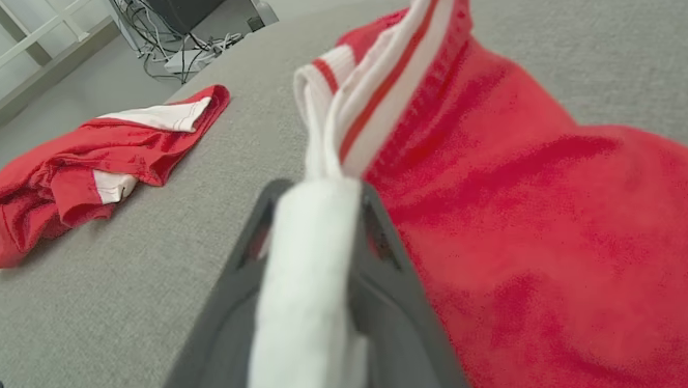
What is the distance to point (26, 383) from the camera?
0.260 m

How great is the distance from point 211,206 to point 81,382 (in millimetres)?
111

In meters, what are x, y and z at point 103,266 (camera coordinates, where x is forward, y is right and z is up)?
(0.307, -0.147, -0.044)

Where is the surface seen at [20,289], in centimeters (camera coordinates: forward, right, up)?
(33.4, -21.8, -6.5)

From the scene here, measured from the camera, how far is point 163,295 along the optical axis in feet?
0.846

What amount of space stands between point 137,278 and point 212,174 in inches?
3.18

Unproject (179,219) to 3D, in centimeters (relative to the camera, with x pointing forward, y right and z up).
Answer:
(30.3, -9.9, -1.5)

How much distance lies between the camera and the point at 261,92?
0.399m

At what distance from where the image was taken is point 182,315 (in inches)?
9.45

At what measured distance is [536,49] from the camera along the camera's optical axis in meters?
0.284

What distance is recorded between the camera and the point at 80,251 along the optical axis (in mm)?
331

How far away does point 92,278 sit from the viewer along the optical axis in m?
0.301

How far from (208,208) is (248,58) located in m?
0.240

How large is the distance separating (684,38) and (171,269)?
28.0 cm

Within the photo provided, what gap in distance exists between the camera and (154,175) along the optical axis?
1.134 ft

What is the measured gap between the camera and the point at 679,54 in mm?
232
